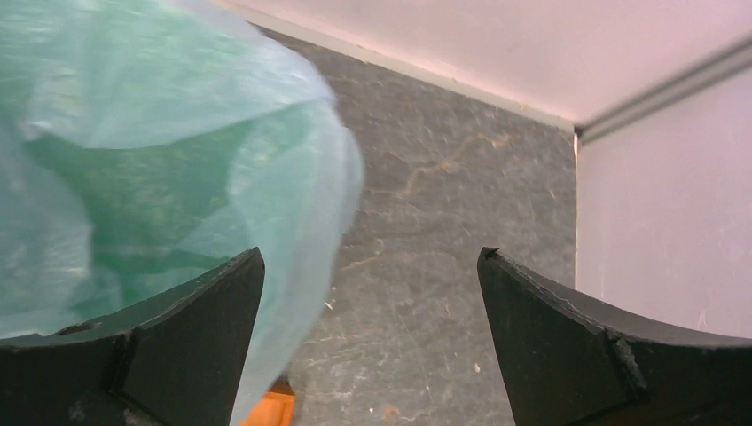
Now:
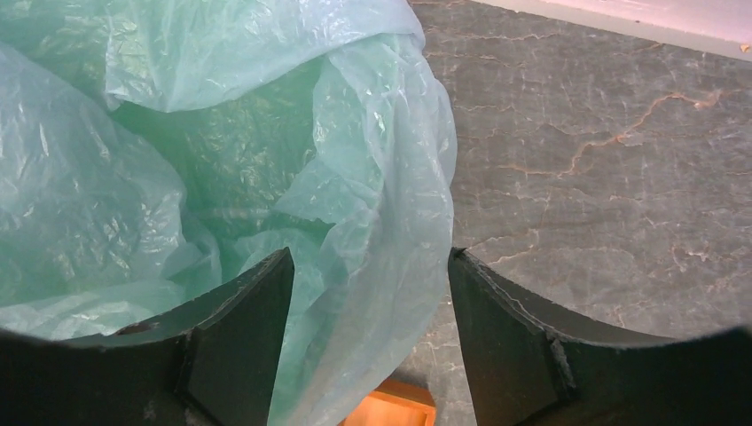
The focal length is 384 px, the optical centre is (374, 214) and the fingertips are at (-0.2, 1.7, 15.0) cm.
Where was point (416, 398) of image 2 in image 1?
[278, 391]
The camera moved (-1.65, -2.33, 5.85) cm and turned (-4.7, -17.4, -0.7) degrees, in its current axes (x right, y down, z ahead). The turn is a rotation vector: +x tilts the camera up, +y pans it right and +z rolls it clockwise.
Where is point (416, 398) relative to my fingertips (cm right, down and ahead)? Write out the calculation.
In image 1: (278, 391)
Lens distortion: small
Without the rotation = (278, 391) rotated by (4.7, 17.4, 0.7) degrees = (396, 349)
Disparity in y = 349 - 398 = -49 px
Pixels from centre = 349 - 214 = 135 px
Depth = (focal length · move down - pixels from centre · move ahead) / disparity = (384 · (-2.33) - 135 · 5.85) / (-49) = (-894.72 - 789.75) / (-49) = -1684.47 / (-49) = 34.4 cm
Right of the camera ≈ 3.8 cm
Down from the camera ≈ 16.6 cm
From the fingertips = (right, down, depth) - fingertips = (3.8, 16.6, 34.4) - (-0.2, 1.7, 15.0) = (4.0, 14.9, 19.4) cm
Would closing now pinch that exact spot? no
